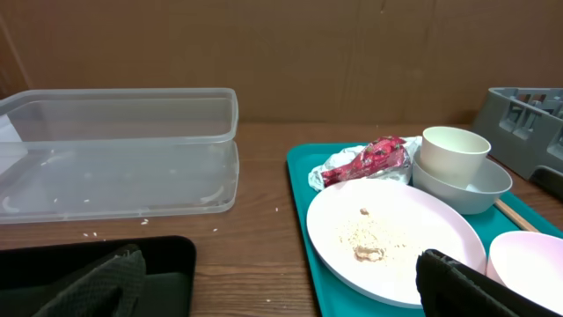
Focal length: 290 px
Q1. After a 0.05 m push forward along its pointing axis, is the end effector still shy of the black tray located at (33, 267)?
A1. yes

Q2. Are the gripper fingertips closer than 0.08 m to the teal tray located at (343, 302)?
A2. no

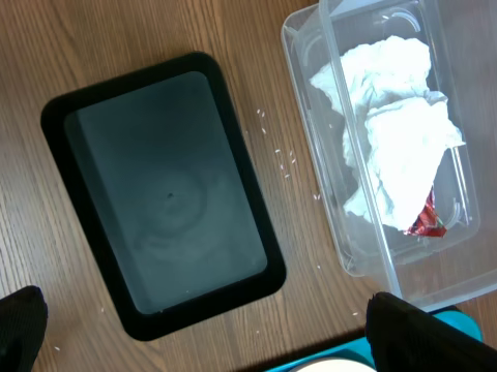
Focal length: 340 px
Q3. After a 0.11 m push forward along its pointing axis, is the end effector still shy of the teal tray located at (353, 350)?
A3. yes

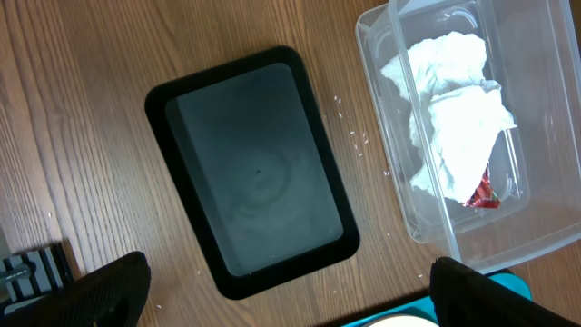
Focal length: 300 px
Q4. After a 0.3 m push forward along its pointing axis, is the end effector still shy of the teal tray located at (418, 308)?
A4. no

